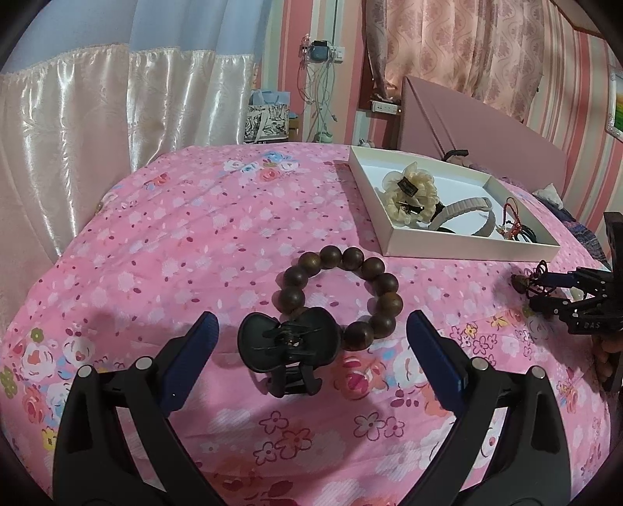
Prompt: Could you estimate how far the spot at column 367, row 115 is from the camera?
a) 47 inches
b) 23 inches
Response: a

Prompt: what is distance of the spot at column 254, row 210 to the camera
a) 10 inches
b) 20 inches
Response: a

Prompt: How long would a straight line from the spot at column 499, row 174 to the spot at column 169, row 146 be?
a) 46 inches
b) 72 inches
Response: b

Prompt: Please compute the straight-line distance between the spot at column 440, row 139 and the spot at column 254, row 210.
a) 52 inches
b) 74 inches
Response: a

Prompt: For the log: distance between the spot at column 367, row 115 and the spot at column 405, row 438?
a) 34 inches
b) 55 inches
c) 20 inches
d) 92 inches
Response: b

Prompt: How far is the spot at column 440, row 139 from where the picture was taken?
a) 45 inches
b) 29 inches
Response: a

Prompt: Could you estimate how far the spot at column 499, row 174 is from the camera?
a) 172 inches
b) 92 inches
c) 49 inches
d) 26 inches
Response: c

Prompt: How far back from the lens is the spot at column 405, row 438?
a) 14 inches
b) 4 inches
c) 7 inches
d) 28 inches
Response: b

